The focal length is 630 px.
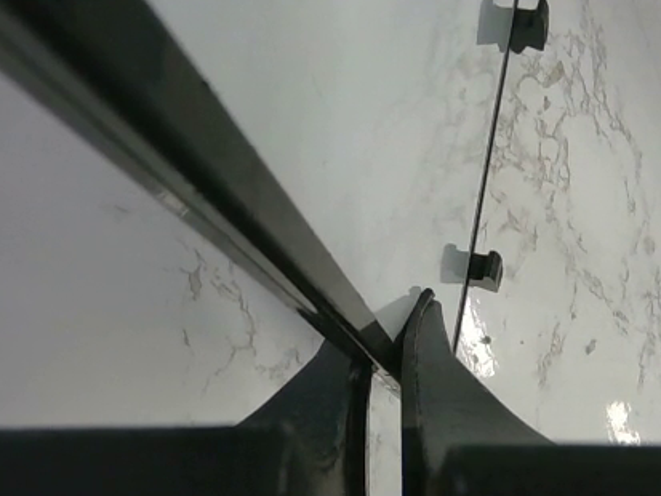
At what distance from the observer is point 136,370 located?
9.46 inches

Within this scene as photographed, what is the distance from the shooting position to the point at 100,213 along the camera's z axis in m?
0.24

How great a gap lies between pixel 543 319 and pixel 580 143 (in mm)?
117

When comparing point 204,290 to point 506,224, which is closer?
point 204,290

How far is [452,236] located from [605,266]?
13.3 centimetres

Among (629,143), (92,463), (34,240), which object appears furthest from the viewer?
(629,143)

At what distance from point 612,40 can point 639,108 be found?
5.0 centimetres

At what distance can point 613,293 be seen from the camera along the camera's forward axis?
383mm

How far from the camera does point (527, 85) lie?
1.188 feet

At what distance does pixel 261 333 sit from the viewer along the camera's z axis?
26.5 centimetres

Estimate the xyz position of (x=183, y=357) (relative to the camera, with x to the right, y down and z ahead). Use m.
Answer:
(-0.056, 0.042, 0.249)

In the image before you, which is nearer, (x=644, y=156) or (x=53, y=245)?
(x=53, y=245)

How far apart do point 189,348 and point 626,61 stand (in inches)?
13.76

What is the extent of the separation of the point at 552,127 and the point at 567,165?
25 mm

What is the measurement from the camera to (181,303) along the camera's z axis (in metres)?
0.25

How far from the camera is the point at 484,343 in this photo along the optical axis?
32.7cm

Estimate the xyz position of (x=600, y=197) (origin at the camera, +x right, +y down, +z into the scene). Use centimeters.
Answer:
(17.3, -3.2, 38.6)

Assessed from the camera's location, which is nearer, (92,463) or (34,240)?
(92,463)

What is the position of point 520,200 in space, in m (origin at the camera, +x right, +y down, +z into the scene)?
(0.109, -0.027, 0.350)

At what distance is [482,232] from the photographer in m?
0.33

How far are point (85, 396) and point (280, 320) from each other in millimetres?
79

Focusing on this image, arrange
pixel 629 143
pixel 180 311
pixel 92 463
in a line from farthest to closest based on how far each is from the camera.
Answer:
pixel 629 143
pixel 180 311
pixel 92 463

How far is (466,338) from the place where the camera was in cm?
32.1
